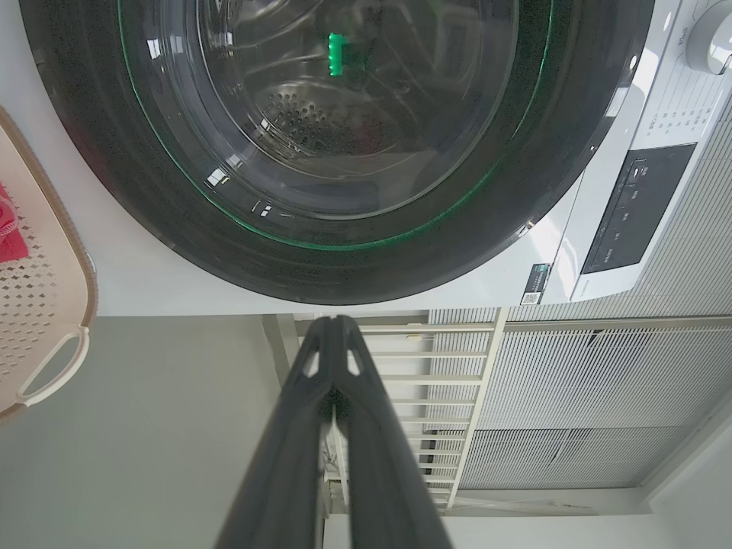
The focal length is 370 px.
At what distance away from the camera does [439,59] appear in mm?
381

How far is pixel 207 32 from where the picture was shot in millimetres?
350

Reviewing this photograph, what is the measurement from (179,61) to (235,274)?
224 mm

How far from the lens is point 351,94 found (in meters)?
0.405

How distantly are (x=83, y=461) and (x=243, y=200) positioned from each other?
1.975ft

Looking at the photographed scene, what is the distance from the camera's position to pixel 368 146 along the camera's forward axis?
0.433m

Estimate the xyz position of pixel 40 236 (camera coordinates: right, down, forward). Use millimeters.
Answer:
(-392, -47, 411)

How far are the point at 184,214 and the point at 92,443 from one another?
0.557 metres

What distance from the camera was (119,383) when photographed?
2.368ft

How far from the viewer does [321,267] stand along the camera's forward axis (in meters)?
0.445

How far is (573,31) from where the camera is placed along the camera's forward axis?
12.27 inches

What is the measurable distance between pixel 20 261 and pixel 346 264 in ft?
1.341

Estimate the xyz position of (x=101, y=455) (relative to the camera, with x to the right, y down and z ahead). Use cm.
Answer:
(-51.9, 35.7, 66.4)

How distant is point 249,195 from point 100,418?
0.581m

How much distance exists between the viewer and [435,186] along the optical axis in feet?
1.411

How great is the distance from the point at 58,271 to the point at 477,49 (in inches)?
21.33

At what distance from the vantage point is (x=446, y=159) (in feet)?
1.375

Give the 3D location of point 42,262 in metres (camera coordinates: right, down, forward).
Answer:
(-0.406, -0.016, 0.426)
